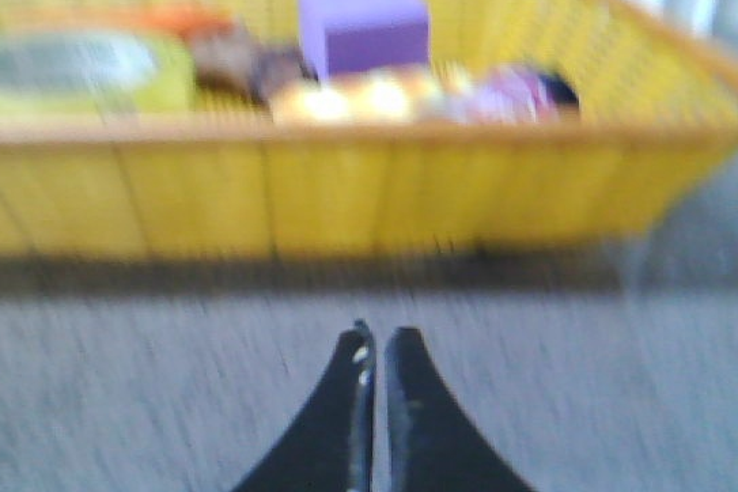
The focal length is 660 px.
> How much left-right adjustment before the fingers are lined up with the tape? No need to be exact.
For the tape: 161 millimetres to the left.
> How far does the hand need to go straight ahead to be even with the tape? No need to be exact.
That'd be 227 millimetres.
